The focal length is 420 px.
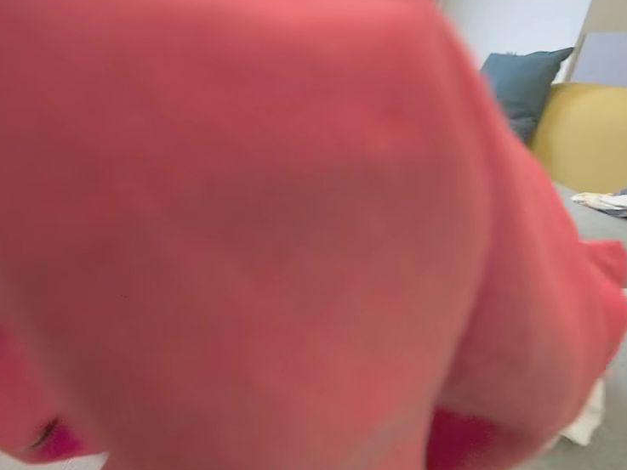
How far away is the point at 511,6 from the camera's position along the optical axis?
2344 millimetres

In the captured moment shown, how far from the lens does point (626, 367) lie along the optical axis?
0.392m

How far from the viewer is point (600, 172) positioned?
1180 millimetres

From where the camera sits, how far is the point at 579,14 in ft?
6.100

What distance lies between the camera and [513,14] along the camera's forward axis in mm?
2334

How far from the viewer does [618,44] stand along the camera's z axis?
4.888 ft

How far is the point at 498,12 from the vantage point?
246.6 centimetres
